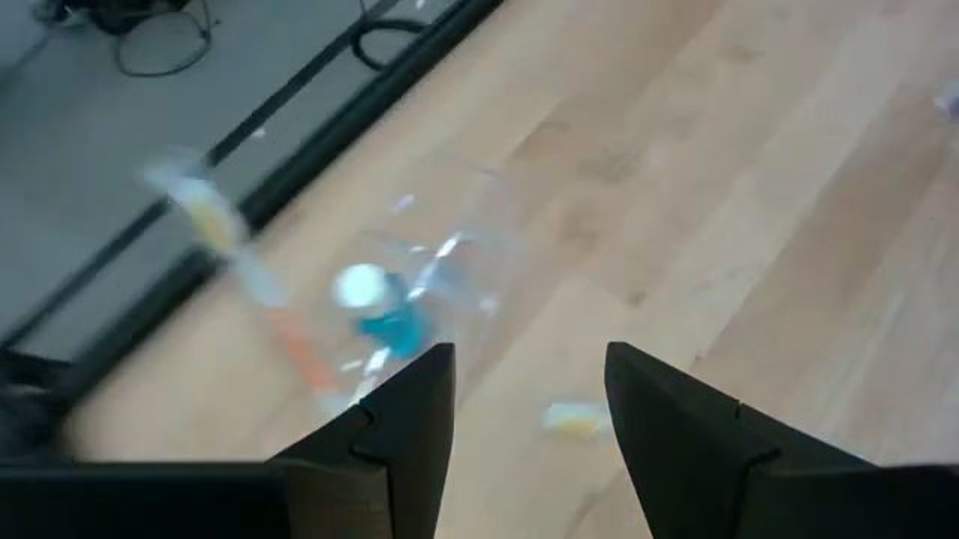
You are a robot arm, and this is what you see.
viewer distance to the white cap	0.227 m
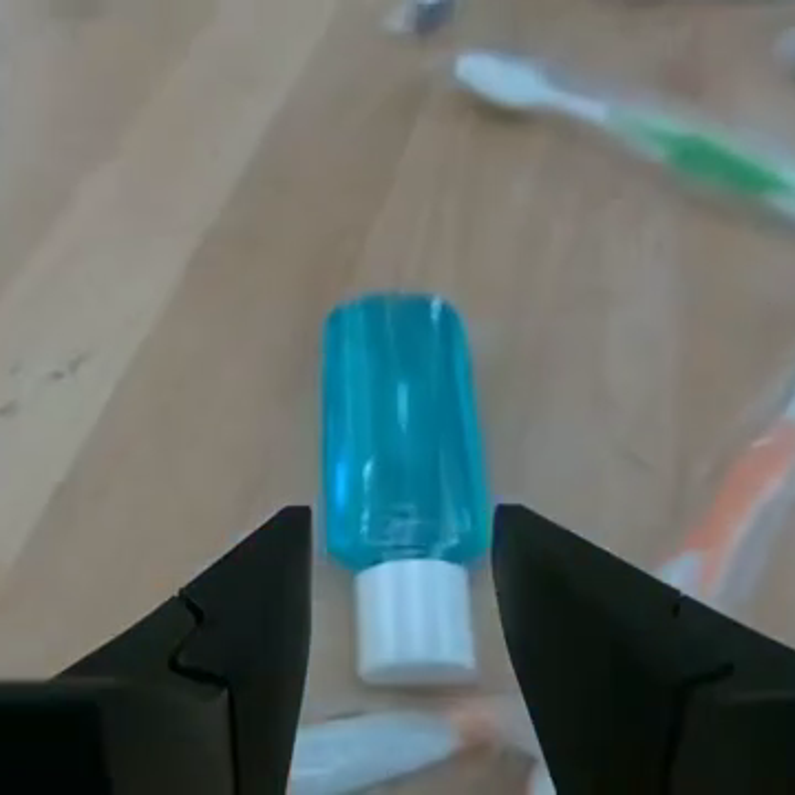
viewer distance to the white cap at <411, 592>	0.134 m
